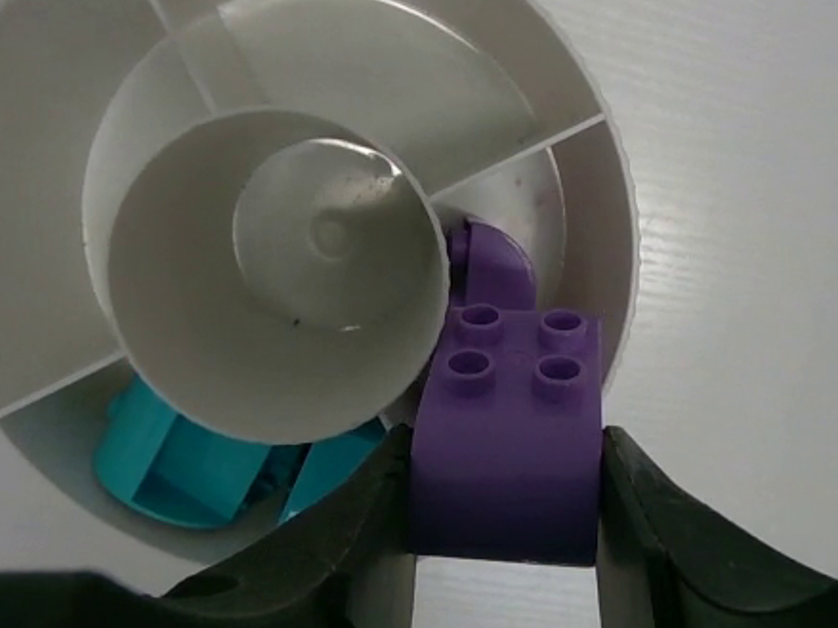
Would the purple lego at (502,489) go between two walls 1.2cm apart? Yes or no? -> No
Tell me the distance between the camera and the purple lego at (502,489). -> 11.9cm
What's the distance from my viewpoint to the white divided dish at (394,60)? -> 21.7cm
